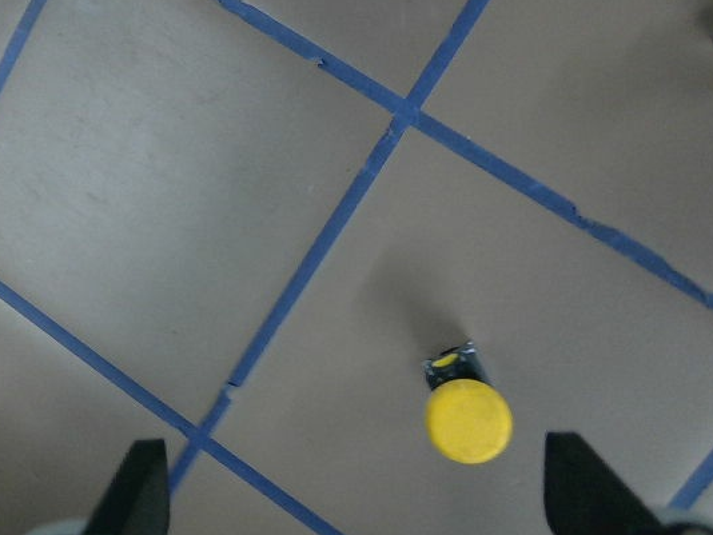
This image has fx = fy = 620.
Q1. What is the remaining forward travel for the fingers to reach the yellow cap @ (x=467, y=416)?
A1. 11.7 centimetres.

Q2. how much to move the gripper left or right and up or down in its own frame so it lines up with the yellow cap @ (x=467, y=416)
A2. 6.1 centimetres right; 3.9 centimetres down.

